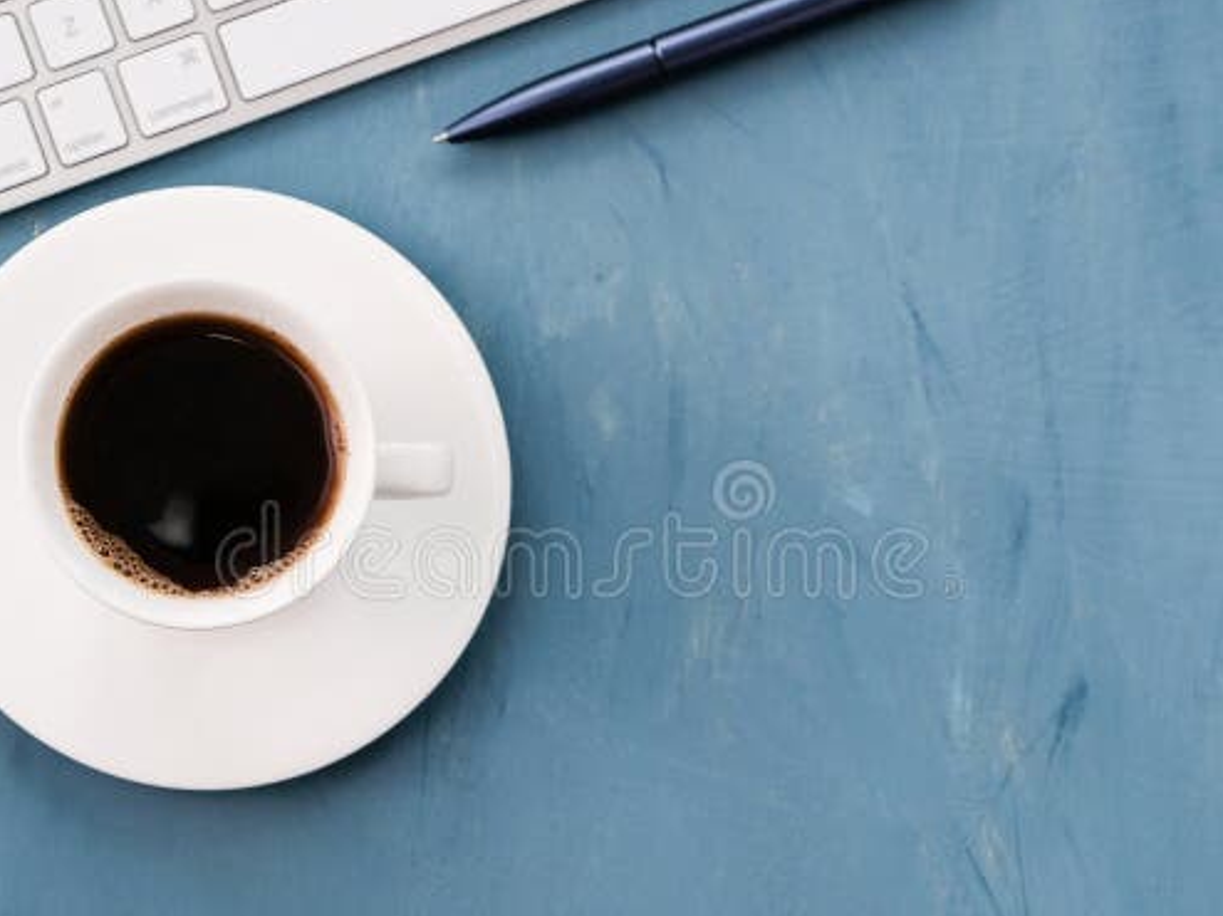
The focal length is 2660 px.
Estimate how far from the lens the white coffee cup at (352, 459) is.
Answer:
0.546 m
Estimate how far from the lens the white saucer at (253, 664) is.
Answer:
0.584 m
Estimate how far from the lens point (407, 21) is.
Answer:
0.599 m
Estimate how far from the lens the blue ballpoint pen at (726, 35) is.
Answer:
0.604 m
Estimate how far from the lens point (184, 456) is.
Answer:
0.581 m
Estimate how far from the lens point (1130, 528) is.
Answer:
0.620 m
